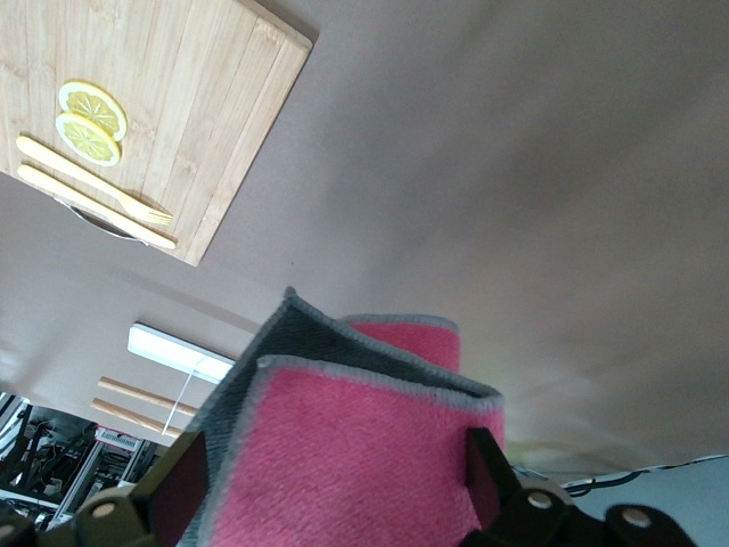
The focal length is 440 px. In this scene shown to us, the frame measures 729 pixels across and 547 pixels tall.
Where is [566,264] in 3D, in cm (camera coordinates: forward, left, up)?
(45.6, -20.7, 1.1)

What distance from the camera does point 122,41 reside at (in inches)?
13.54

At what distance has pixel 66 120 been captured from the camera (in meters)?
0.404

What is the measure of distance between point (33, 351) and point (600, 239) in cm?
104.5

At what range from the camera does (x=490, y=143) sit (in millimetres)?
368

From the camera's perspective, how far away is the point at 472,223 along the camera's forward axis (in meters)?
0.437

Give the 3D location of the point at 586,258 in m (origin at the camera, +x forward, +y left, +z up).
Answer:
(0.444, -0.221, 0.017)

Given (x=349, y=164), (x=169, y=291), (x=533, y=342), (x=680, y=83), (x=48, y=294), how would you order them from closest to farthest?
(x=680, y=83), (x=349, y=164), (x=533, y=342), (x=169, y=291), (x=48, y=294)

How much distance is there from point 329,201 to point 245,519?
34.5 cm

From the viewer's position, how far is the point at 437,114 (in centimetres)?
35.7

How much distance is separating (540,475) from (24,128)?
1013 millimetres

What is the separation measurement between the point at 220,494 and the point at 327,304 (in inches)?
17.34

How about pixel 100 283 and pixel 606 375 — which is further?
pixel 100 283

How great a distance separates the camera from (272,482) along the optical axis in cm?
14.2

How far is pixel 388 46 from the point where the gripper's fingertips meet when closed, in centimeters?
28.0

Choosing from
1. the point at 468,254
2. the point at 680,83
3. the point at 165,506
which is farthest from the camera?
the point at 468,254

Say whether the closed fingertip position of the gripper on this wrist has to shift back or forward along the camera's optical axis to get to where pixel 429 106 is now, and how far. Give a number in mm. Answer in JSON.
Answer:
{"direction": "forward", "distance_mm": 189}

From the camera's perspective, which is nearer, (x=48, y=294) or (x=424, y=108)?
(x=424, y=108)

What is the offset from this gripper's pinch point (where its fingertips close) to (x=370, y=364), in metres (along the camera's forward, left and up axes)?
(0.017, -0.012, 0.023)

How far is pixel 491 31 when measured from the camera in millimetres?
304

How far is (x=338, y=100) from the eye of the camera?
0.362 m

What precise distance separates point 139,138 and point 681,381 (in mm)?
700

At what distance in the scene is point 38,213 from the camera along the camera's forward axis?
0.547 m

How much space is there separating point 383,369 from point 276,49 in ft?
0.869

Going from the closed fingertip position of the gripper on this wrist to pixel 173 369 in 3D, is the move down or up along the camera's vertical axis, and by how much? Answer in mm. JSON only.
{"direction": "down", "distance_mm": 120}

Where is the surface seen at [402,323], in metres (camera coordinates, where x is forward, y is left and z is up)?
(0.202, -0.016, -0.022)
